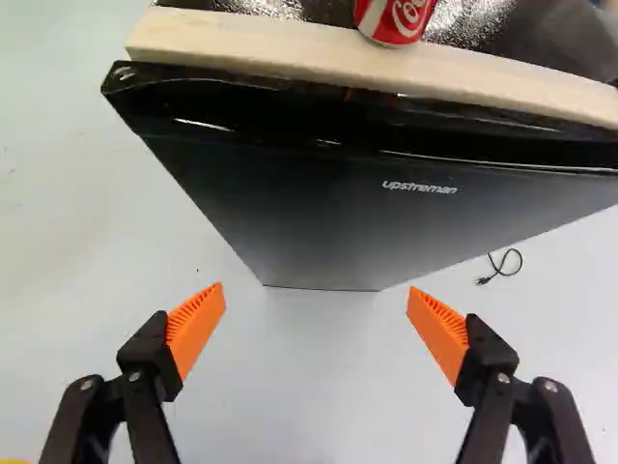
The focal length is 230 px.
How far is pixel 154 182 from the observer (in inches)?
37.75

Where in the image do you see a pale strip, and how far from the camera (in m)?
(291, 49), 0.166 m

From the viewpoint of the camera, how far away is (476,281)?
3.270 feet

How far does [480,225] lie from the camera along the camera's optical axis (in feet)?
0.982

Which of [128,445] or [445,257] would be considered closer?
[445,257]

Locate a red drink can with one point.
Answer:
(395, 19)

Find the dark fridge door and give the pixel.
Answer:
[357,217]

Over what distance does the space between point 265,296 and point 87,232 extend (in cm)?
71.9

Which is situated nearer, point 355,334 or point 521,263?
point 355,334

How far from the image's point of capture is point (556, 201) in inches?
9.36

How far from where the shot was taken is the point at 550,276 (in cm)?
104.6

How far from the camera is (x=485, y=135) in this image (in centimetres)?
17.9

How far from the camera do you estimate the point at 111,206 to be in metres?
0.902

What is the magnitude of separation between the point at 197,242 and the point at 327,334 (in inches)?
24.02

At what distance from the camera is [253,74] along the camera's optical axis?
16.5cm

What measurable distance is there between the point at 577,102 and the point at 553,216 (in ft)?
0.438

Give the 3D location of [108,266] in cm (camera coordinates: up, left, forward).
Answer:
(-8.5, 76.8, 82.9)

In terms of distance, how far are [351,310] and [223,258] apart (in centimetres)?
53.1

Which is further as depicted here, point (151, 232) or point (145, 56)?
point (151, 232)

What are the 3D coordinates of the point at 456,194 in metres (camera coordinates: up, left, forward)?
(0.049, -0.139, 0.235)
